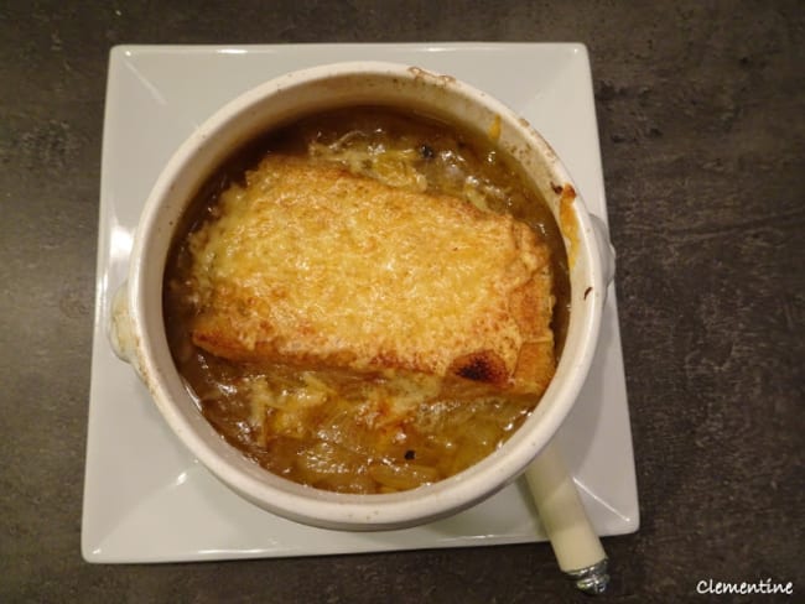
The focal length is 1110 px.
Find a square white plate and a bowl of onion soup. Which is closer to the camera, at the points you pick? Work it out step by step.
Square white plate: at (123, 411), depth ≈ 40.6 cm
Bowl of onion soup: at (363, 296), depth ≈ 36.5 cm
Depths: 36.5 < 40.6
Closer: bowl of onion soup
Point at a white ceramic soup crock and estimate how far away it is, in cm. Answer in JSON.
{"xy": [281, 110], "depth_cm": 37.9}
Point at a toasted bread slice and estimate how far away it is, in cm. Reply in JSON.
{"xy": [372, 281], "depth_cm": 36.6}
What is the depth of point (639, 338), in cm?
47.5
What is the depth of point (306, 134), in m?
0.395
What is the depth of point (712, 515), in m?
0.464
